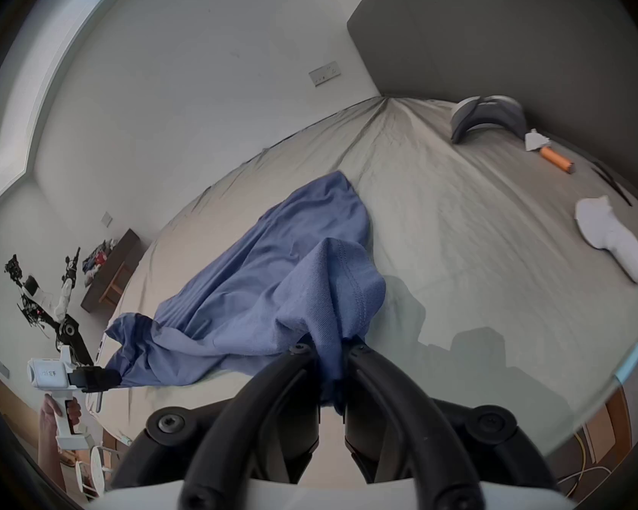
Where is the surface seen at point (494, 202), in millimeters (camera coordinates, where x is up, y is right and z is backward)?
(69, 235, -220)

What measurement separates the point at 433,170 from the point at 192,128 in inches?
56.35

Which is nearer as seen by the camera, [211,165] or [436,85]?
[436,85]

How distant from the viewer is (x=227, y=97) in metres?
0.988

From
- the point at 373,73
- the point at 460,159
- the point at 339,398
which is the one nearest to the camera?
the point at 339,398

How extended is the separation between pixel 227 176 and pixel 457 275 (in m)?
1.407

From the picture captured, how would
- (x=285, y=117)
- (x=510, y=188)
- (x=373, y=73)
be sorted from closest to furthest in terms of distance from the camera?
1. (x=510, y=188)
2. (x=373, y=73)
3. (x=285, y=117)

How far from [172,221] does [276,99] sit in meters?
1.130

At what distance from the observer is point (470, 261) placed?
0.648 ft

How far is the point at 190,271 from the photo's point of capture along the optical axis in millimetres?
564

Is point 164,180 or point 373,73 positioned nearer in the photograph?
point 373,73

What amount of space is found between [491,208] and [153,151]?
1788 mm

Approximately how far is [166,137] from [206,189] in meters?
0.486

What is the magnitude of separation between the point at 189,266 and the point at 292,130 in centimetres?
102.4

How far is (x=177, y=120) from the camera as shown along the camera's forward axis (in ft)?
3.336

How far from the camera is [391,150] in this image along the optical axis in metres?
0.446

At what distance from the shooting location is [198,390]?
27.0 cm

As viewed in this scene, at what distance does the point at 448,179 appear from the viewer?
290mm

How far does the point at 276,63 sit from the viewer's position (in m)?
0.892

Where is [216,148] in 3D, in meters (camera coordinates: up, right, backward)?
(0.685, -0.682, -1.194)

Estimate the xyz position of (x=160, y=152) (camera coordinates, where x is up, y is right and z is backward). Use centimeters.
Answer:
(69.4, -112.3, -112.9)

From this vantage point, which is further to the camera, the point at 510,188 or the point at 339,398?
the point at 510,188

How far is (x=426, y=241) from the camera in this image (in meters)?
0.246
